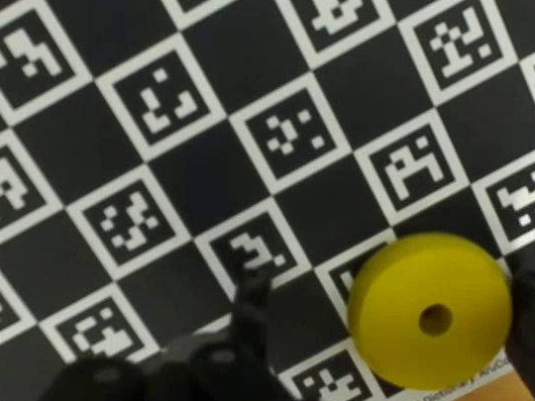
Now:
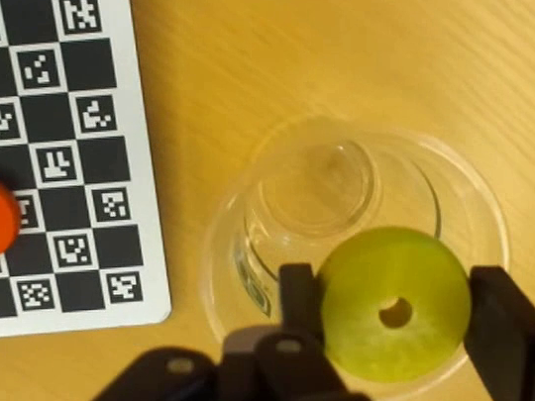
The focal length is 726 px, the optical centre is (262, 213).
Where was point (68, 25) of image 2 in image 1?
out of view
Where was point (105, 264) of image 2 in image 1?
out of view
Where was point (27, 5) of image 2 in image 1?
out of view
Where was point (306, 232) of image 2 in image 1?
out of view
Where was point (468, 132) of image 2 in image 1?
out of view
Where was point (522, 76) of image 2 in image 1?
out of view
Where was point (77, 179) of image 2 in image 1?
out of view
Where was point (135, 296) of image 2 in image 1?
out of view
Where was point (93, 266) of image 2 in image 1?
out of view
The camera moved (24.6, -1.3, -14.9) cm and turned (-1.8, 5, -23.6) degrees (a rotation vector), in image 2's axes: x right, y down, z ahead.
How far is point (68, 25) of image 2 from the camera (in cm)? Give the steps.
In image 1: out of view, so can't triangulate
Depth by eye: about 28.5 cm
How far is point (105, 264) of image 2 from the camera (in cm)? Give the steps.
In image 1: out of view, so can't triangulate
Depth by eye: about 32.3 cm
